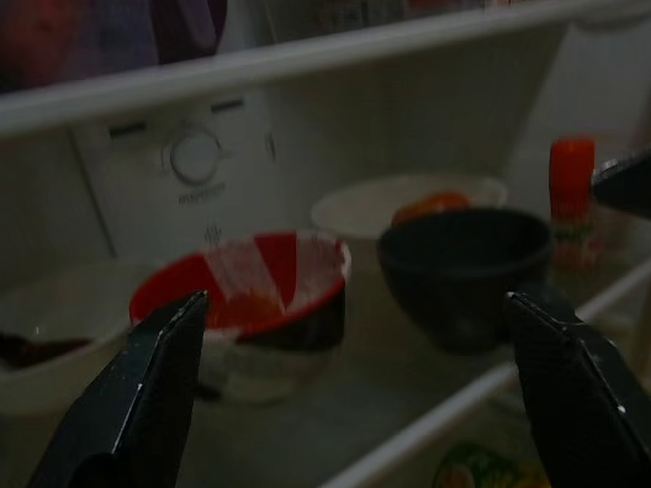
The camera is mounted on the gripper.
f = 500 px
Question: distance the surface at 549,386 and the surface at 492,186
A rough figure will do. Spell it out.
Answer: thirty-seven centimetres

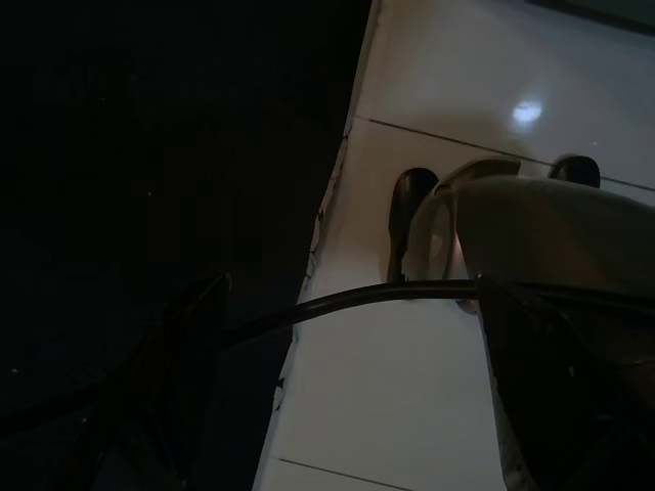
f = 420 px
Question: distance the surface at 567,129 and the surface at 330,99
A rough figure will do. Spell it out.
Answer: thirty-three centimetres

